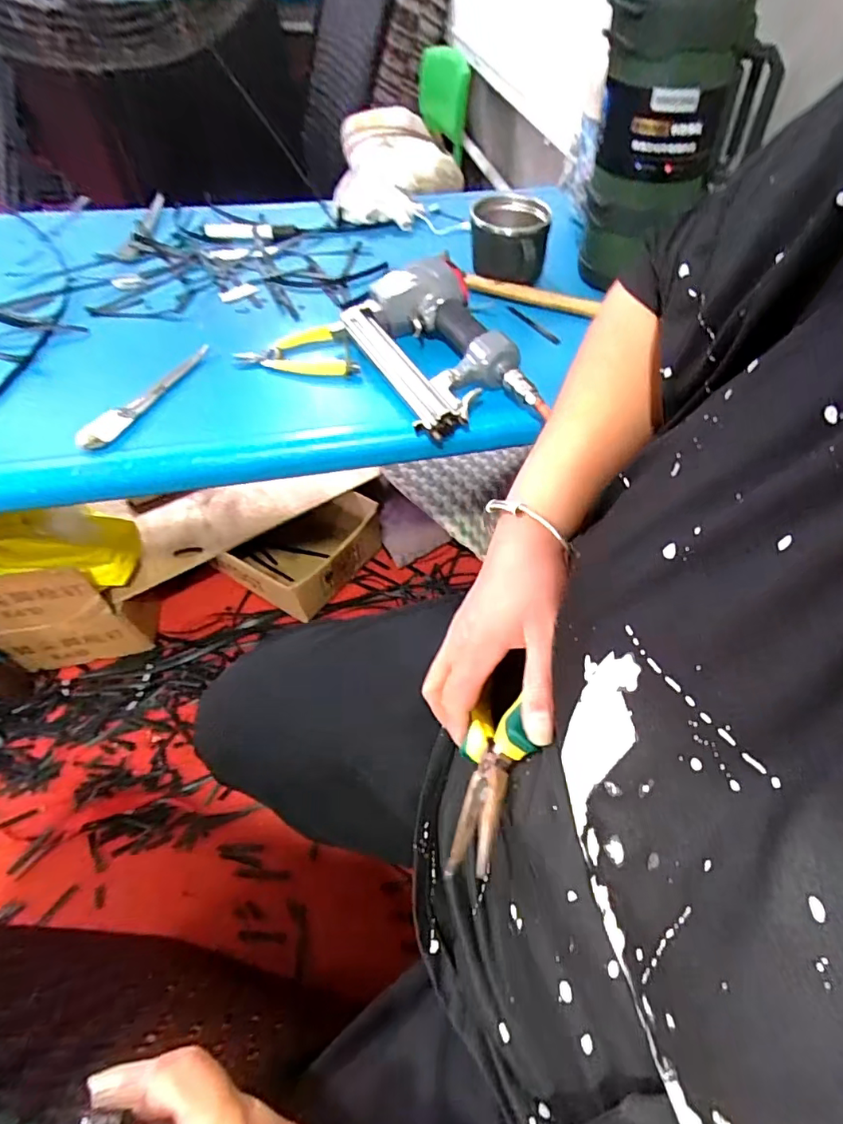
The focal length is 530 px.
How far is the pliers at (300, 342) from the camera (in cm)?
60.4
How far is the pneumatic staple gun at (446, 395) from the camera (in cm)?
58.1
